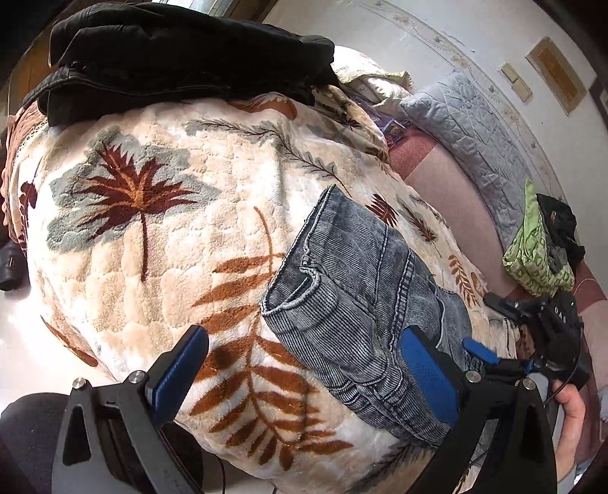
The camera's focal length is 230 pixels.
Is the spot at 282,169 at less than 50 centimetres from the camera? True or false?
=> True.
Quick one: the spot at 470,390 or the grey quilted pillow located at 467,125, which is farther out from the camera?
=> grey quilted pillow located at 467,125
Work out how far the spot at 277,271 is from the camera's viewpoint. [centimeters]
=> 16.3
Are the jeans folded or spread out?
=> The jeans are folded.
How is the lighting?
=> Bright enough to see clearly
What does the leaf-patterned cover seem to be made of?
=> It seems to be made of soft, plush fabric.
